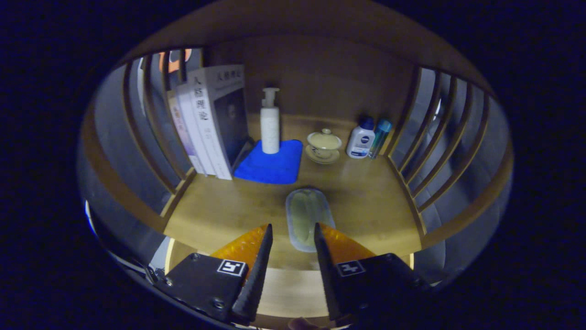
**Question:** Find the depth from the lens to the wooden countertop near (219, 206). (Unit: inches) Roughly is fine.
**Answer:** 10 in.

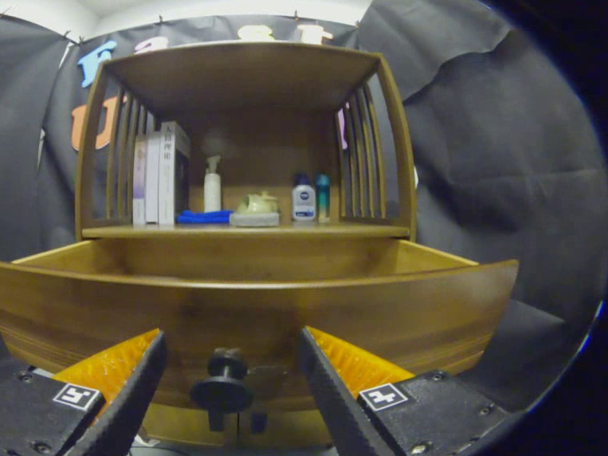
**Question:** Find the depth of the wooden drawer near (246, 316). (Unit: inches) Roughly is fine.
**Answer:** 5 in.

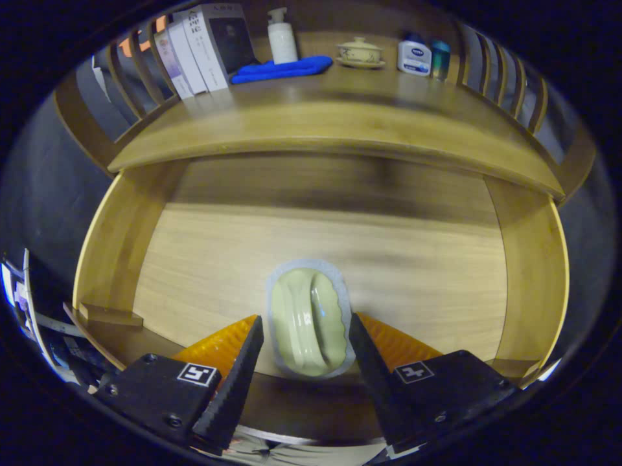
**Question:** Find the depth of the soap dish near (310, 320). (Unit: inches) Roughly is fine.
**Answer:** 6 in.

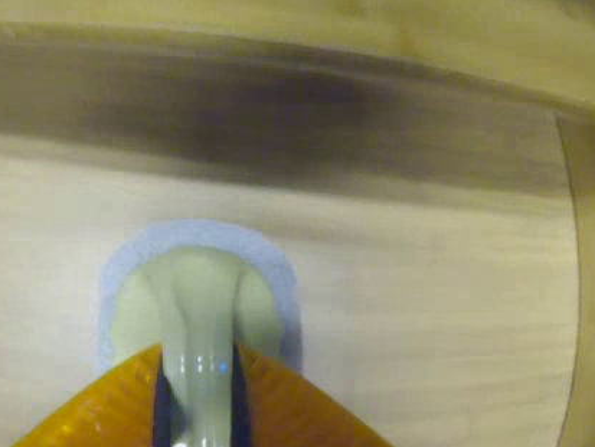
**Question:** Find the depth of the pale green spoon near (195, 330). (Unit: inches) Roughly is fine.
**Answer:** 5 in.

